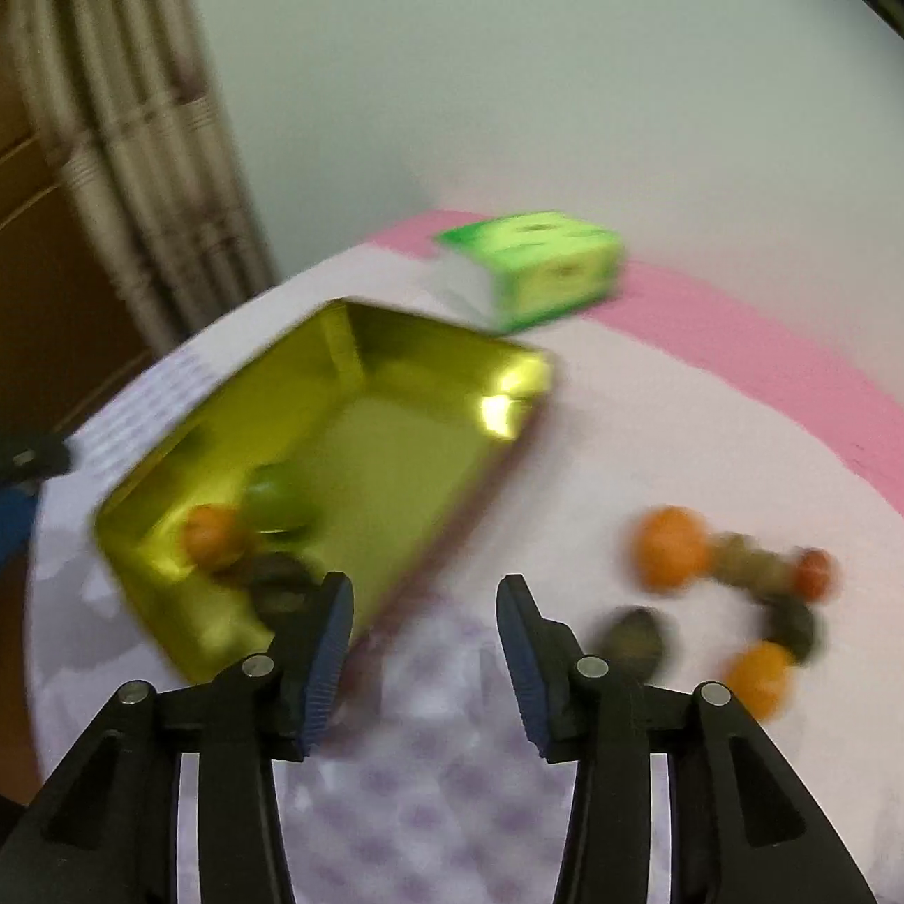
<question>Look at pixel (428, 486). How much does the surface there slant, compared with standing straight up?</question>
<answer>~89°.</answer>
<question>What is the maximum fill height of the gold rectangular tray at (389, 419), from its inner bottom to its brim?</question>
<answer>~1.8 inches.</answer>
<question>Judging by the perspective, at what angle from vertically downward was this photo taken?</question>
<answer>~40°.</answer>
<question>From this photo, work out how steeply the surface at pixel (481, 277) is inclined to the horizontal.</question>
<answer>~89°.</answer>
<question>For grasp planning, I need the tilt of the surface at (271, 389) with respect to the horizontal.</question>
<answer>~88°.</answer>
